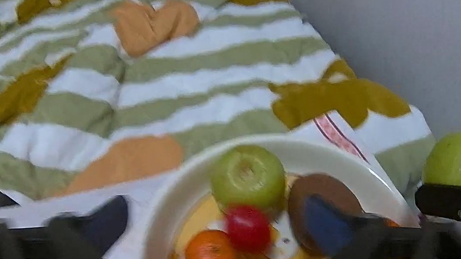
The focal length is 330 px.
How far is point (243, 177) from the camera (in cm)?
21.1
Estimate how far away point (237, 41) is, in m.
0.718
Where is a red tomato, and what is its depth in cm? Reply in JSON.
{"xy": [247, 224], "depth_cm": 19.7}
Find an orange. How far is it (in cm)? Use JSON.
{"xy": [209, 253], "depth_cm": 18.9}
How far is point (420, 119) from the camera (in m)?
0.445
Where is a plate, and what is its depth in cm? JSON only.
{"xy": [182, 192], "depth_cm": 22.7}
